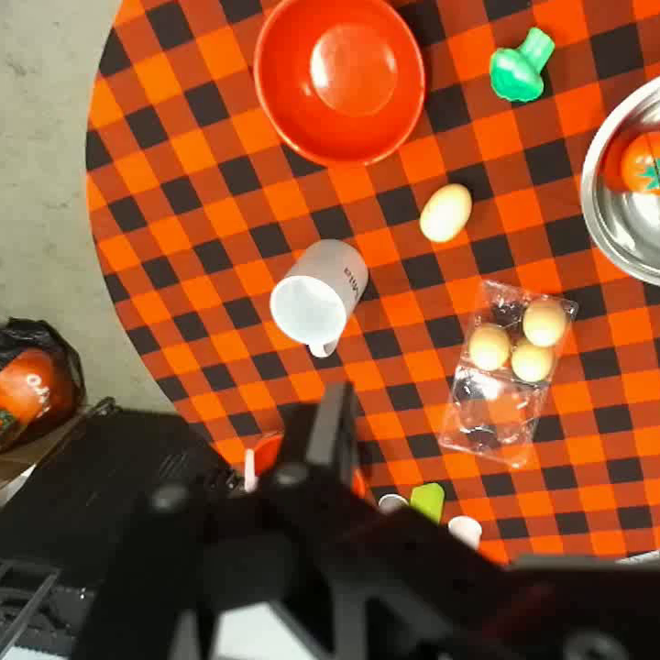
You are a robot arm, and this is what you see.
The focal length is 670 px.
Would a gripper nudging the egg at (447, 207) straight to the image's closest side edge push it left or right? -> Right.
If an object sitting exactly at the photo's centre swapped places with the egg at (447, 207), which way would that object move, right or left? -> Right.
